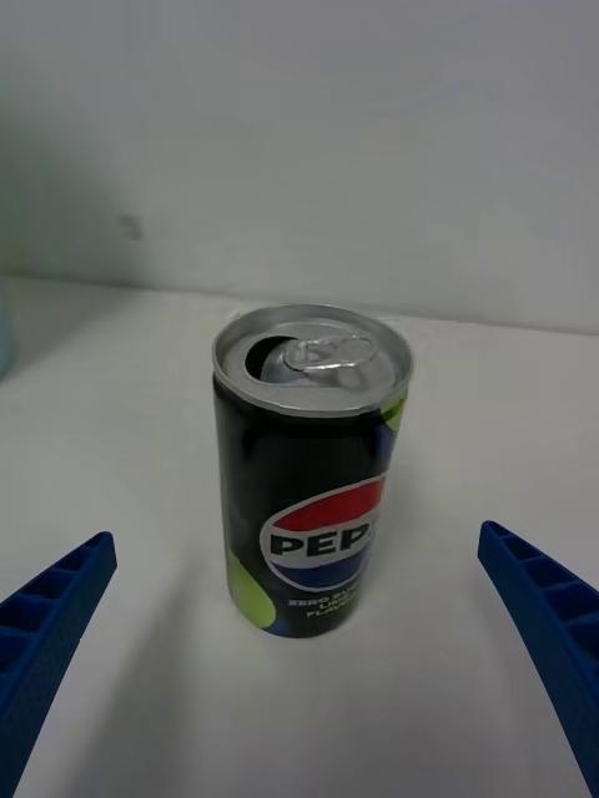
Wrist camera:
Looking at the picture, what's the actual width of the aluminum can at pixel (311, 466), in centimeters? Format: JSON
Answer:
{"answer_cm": 4.7}
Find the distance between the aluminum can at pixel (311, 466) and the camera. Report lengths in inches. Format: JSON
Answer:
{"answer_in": 4.7}
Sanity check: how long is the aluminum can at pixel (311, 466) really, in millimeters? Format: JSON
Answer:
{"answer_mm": 112}
